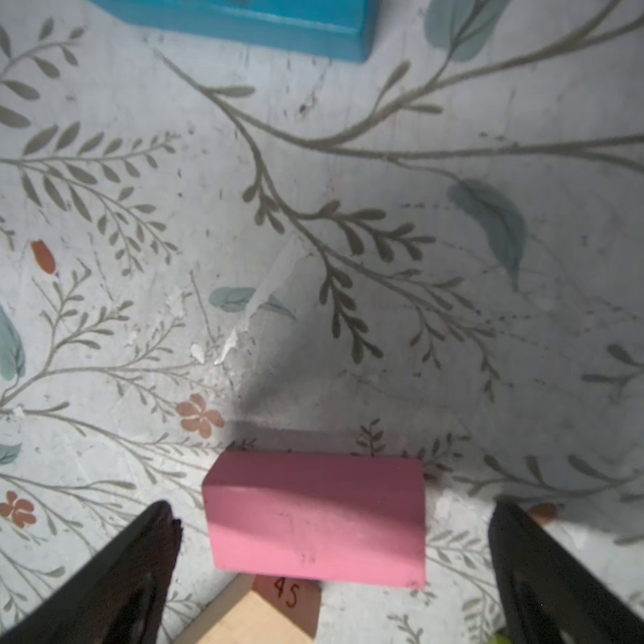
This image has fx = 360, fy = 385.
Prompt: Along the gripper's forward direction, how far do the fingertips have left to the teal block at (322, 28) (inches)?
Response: 0.8 in along the approach axis.

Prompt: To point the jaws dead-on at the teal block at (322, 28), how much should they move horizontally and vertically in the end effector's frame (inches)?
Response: Move the gripper 0.1 in to the left and 4.0 in up.

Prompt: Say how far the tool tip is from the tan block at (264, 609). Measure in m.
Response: Looks like 0.041 m.

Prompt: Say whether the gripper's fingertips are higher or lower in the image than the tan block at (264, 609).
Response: The gripper's fingertips are higher in the image.

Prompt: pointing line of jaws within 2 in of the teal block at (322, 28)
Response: No.

